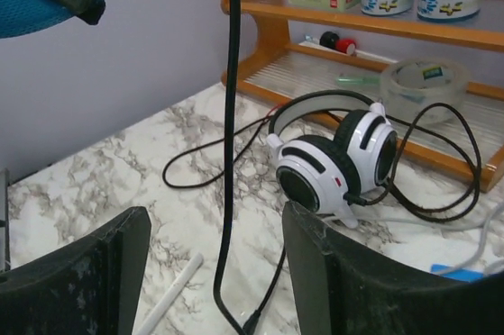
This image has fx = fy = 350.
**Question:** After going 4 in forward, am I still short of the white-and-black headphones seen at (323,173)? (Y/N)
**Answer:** Y

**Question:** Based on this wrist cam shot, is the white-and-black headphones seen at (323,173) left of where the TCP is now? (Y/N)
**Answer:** N

